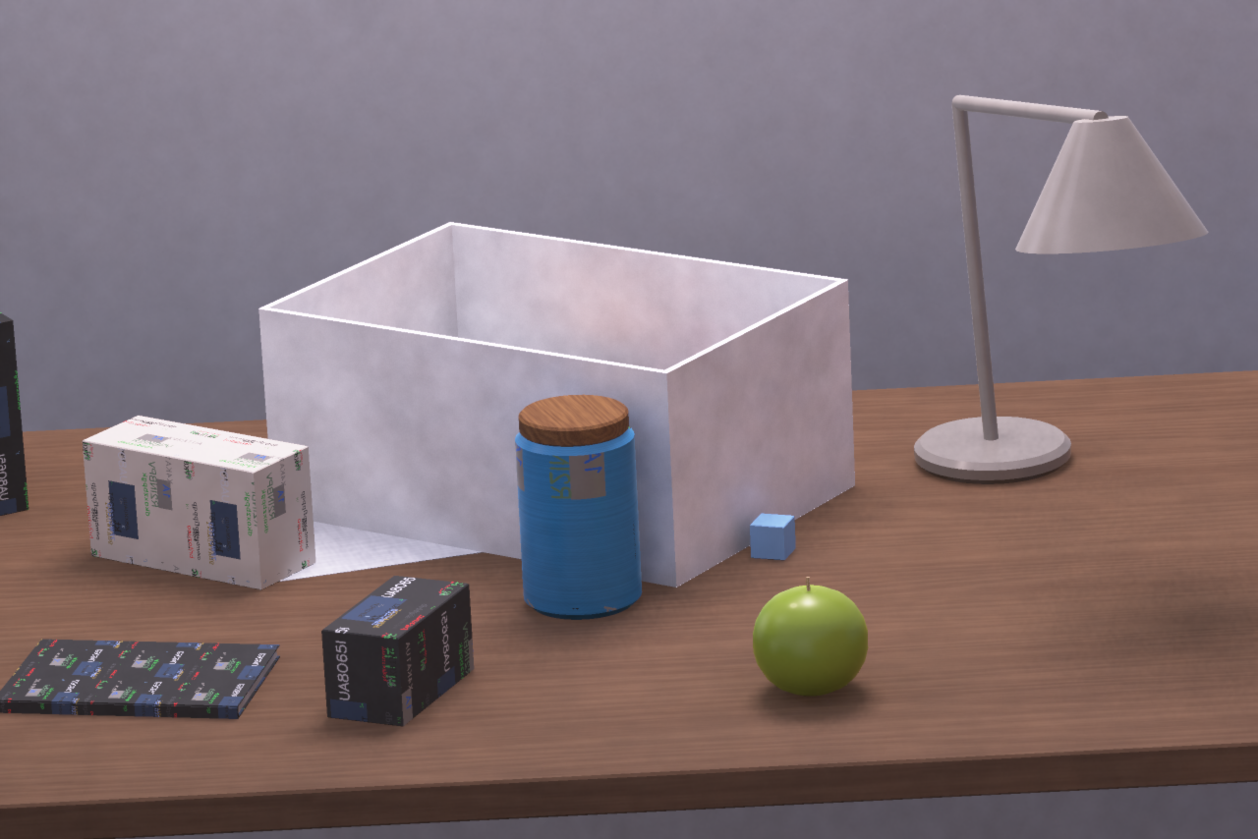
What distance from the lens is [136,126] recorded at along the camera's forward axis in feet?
16.063

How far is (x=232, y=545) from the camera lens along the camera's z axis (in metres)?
4.330

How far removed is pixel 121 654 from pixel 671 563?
16.68 inches

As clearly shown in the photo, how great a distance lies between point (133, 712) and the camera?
160.92 inches

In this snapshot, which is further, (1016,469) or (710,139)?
(710,139)

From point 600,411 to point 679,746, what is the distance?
1.110 ft

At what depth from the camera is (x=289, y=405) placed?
14.606ft

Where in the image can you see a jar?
[578,507]

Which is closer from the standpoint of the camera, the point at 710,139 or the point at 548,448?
the point at 548,448

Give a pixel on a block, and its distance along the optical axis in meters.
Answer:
(772, 536), 4.334 meters

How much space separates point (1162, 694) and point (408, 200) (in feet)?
3.674

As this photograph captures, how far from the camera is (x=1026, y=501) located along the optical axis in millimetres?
4441

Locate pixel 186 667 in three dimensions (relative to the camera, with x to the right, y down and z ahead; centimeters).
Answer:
(-32.3, 18.1, 415.0)

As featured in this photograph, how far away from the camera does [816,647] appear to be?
402.2 centimetres

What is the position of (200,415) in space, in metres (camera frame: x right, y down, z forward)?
(-0.375, -0.004, 4.979)

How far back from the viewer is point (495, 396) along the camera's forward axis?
4335 mm

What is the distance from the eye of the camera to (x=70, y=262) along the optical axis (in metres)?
4.933

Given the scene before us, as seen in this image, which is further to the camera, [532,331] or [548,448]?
[532,331]

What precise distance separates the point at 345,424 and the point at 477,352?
151 millimetres
